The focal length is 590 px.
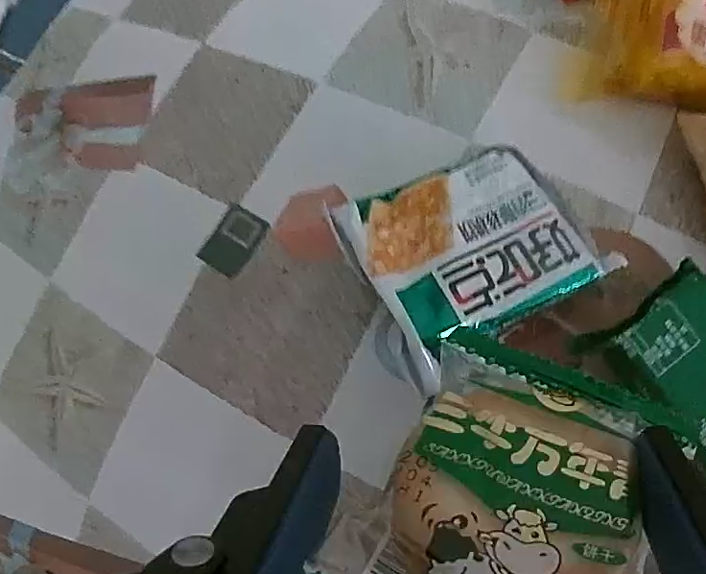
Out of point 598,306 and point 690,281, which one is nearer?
point 690,281

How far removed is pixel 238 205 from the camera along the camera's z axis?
22.0 cm

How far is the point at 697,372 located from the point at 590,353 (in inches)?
1.31

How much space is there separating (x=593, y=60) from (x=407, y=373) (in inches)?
5.19

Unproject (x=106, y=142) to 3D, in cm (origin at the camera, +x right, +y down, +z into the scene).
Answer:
(-11.3, -6.3, 24.4)

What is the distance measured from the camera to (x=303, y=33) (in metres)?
0.241

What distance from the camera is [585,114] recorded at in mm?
205

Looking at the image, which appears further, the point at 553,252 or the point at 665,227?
the point at 665,227

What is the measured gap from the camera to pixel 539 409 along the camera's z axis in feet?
0.359

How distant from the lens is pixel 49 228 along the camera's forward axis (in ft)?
0.778

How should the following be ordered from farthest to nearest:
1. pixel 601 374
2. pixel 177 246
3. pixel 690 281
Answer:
pixel 177 246 → pixel 601 374 → pixel 690 281

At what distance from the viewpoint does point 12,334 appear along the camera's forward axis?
0.226m

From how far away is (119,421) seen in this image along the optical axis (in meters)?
0.204

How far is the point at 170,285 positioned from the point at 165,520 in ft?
0.279

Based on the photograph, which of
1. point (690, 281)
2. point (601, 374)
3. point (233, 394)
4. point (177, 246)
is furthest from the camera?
point (177, 246)

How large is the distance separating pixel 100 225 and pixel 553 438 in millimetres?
200

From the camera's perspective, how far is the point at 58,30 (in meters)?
0.280

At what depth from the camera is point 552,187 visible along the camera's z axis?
0.175 m

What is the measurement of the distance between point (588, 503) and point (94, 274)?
0.202 metres

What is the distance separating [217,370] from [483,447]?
0.122 metres

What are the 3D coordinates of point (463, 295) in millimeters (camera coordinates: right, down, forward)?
(31, 2, 163)

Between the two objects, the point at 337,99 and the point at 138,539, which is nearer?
the point at 138,539

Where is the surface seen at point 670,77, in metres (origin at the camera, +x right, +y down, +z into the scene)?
(0.108, -0.075, 0.176)
